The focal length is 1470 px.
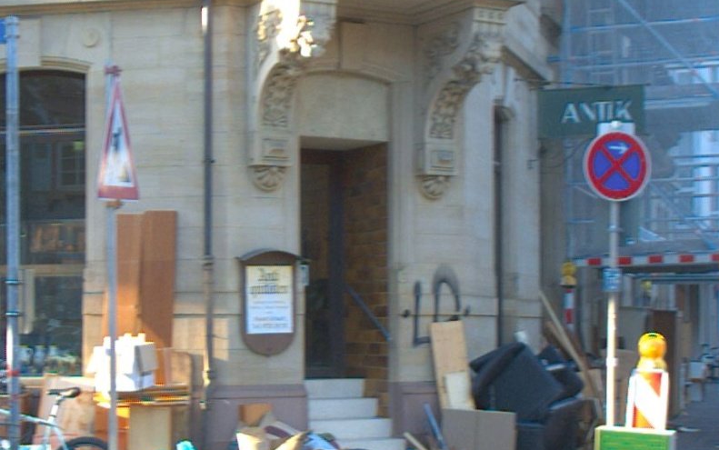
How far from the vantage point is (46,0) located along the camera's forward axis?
1411 cm

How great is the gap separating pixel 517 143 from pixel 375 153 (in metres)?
3.12

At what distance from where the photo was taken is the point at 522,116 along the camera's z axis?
18115 mm

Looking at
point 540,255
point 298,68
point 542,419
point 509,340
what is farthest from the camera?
point 540,255

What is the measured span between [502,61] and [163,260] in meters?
5.15

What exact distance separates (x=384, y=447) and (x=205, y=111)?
362 cm

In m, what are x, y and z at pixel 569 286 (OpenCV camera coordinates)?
(2.80, 0.80, 19.98)

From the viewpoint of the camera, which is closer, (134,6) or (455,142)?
(134,6)

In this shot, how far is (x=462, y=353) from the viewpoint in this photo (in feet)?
49.5

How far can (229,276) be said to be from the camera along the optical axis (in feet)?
45.6

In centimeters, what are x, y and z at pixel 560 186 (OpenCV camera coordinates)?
(287, -51, 2145)

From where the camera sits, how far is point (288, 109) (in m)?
14.1

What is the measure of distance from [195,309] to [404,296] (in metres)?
2.26

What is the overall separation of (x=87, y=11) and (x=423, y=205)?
384cm

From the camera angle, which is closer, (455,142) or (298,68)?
(298,68)

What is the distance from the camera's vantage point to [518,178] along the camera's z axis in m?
17.9

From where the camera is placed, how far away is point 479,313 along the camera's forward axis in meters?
15.7

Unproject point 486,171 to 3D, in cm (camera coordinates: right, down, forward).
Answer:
(137, -55, 1618)

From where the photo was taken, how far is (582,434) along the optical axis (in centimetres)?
1718

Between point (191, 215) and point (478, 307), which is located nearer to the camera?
point (191, 215)

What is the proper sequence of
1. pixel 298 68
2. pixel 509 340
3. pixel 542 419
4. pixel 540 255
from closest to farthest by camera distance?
1. pixel 298 68
2. pixel 542 419
3. pixel 509 340
4. pixel 540 255

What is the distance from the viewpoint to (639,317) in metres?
25.4

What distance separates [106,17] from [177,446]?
4.01 meters
